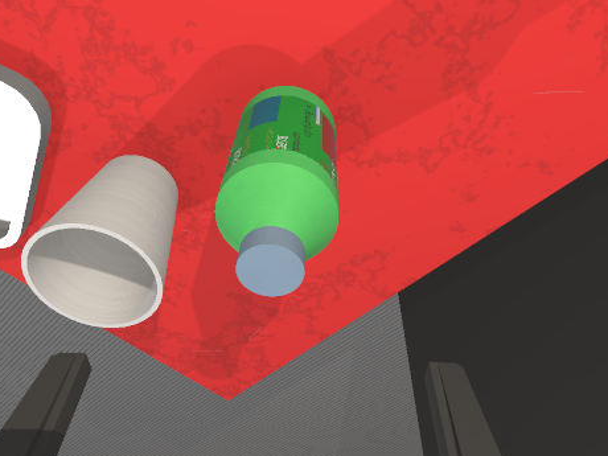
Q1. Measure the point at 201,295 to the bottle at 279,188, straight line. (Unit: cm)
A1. Estimated: 21.0 cm.

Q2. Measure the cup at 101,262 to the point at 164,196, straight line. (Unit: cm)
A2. Estimated: 6.2 cm.

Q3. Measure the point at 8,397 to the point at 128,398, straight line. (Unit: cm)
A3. Estimated: 46.4 cm.

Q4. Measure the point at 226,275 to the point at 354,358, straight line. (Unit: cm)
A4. Estimated: 141.6 cm.

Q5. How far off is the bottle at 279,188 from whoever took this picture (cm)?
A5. Roughly 23.8 cm from the viewpoint.

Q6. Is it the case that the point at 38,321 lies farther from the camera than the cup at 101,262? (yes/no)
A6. Yes

